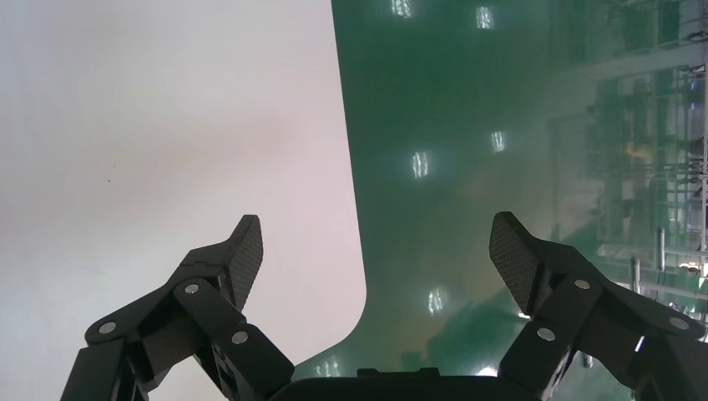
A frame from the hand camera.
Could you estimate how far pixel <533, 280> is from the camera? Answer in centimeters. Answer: 11.5 cm
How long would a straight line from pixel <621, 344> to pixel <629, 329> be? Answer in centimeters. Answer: 0.6 cm
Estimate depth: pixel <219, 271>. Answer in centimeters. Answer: 10.7 cm
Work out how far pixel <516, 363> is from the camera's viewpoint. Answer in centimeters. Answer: 7.2 cm
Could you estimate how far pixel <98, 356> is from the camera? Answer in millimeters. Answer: 77 mm
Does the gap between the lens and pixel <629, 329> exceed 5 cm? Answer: yes
